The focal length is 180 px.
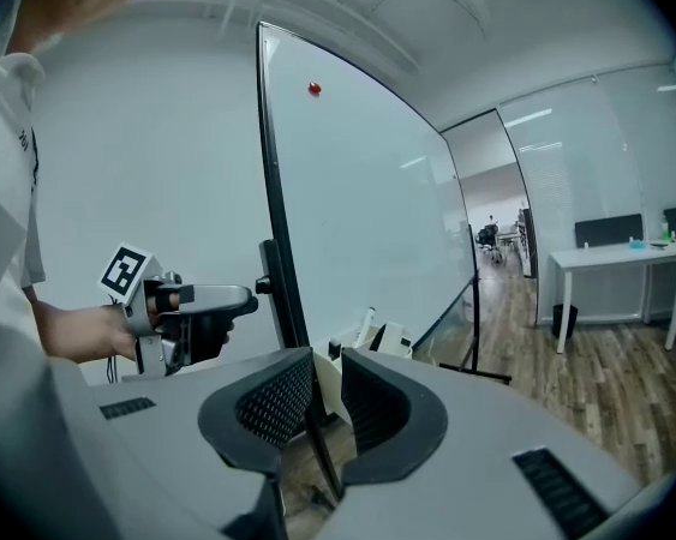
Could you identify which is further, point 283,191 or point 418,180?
point 418,180

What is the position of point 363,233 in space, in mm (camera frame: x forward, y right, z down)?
(350, 50, -72)

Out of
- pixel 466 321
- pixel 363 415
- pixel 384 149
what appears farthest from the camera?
pixel 466 321

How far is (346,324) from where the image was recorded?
0.31 metres

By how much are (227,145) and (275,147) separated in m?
0.90

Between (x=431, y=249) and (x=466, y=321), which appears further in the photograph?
(x=466, y=321)

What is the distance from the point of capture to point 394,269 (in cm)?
41.3

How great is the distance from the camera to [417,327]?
0.47m

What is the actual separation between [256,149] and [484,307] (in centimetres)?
288.9

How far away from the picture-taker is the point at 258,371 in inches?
2.95

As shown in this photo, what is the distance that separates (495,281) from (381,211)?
3432 mm

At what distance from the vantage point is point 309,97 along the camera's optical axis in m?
0.28

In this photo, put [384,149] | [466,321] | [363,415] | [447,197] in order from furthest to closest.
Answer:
[466,321] > [447,197] > [384,149] > [363,415]

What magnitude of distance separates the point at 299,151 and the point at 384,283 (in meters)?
0.31

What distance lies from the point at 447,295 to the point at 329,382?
58.2 cm

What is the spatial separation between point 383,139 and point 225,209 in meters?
0.80

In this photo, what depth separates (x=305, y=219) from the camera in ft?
0.89

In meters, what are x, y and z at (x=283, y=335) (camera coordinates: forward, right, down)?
(0.240, -0.074, 0.092)

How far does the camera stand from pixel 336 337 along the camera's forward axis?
0.30 meters

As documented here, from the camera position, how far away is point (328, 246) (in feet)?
0.97

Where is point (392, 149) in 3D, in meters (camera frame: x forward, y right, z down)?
(0.450, 0.159, -0.346)

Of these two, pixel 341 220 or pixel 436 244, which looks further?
pixel 436 244

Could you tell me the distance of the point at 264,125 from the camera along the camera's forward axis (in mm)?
224
